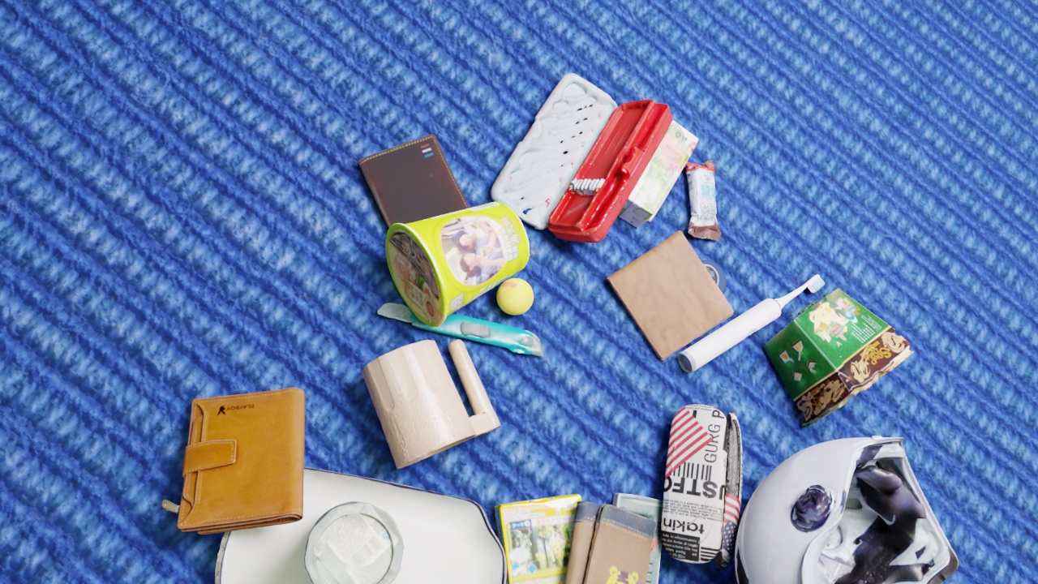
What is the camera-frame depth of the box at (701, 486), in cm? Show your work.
Opposite edges: (710, 405), (693, 563)
Actual size across the line of sight ≈ 16.9 cm
Size in pixels = √((710 − 693)² + (563 − 405)²) = 159 px
Focal length ≈ 740 px
Distance = focal length × actual size ÷ size in pixels = 740 × 16.9 ÷ 159 = 78.7 cm
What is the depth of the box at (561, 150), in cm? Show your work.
Opposite edges: (591, 83), (514, 212)
Actual size across the line of sight ≈ 17.6 cm
Size in pixels = √((591 − 514)² + (212 − 83)²) = 150 px
Distance = focal length × actual size ÷ size in pixels = 740 × 17.6 ÷ 150 = 86.8 cm
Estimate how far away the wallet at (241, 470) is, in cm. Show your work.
Opposite edges: (241, 394), (241, 528)
Actual size across the line of sight ≈ 12.5 cm
Size in pixels = 528 − 394 = 134 px
Distance = focal length × actual size ÷ size in pixels = 740 × 12.5 ÷ 134 = 69.0 cm
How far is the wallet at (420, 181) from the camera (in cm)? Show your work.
Opposite edges: (396, 146), (427, 218)
Actual size across the line of sight ≈ 8.7 cm
Size in pixels = √((427 − 396)² + (218 − 146)²) = 78 px
Distance = focal length × actual size ÷ size in pixels = 740 × 8.7 ÷ 78 = 82.5 cm
